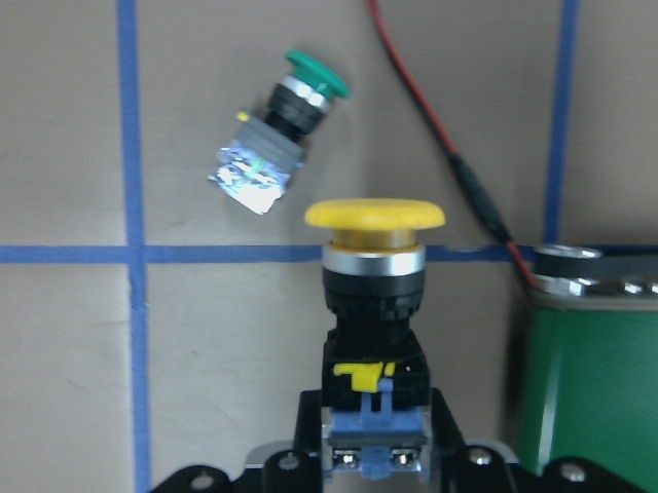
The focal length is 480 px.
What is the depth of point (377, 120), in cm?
26.7
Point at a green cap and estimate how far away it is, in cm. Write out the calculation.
Location: (309, 71)
Edge pixels: (286, 55), (346, 96)
Span in the image = sqrt((346 - 286)^2 + (96 - 55)^2) = 73 px
Real span: about 3.5 cm
Distance = focal length * real span / span in the image = 480 * 3.5 / 73 = 23.0 cm
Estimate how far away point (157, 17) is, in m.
0.251
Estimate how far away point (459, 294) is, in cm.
28.3
